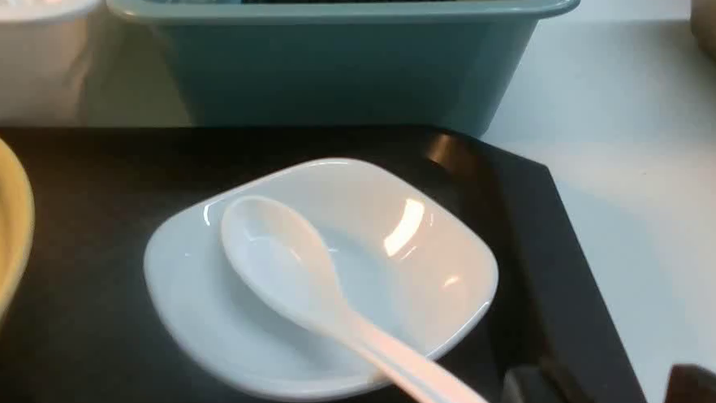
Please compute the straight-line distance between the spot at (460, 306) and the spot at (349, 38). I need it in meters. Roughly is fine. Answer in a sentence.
That's roughly 0.15 m.
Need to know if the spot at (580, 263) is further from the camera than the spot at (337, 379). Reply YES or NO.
YES
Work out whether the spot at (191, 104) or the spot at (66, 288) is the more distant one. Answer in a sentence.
The spot at (191, 104) is further away.
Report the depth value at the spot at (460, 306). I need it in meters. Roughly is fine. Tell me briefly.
Somewhere near 0.26 m.
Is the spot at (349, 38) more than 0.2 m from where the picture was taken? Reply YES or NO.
YES
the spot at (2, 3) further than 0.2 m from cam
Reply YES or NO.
YES
